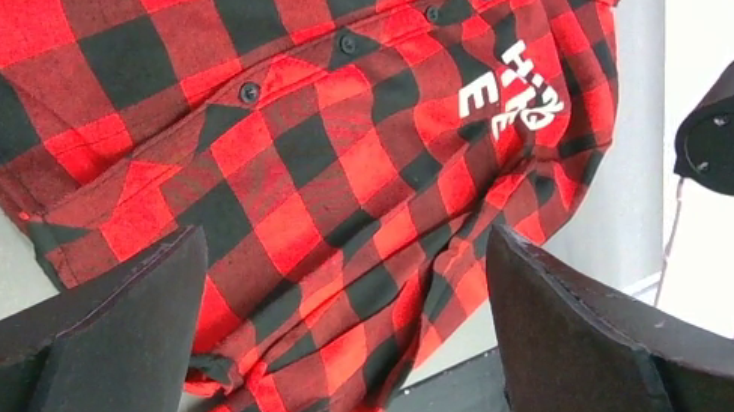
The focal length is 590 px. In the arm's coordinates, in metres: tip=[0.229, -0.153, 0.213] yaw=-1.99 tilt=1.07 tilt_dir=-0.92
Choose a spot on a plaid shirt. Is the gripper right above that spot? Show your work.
Plaid shirt: pixel (309, 32)
Where the gripper would land: (102, 206)
Error right in the image: about 0.132 m
Error up in the image: about 0.106 m
Image right, in the arm's axes = (cos(yaw), sin(yaw)) = (cos(-1.99), sin(-1.99)) = (-0.407, -0.913)
Image up, in the arm's axes = (-sin(yaw), cos(yaw)) = (0.913, -0.407)
Move = error right * image right + error up * image up = 0.132 * (-0.407, -0.913) + 0.106 * (0.913, -0.407) = (0.043, -0.164) m
Target = tip + move = (0.229, -0.153) + (0.043, -0.164) = (0.272, -0.317) m
Length of the move = sqrt(0.043^2 + (-0.164)^2) = 0.170 m
Lined up (within 0.02 m)? 0.170 >= 0.02, so no
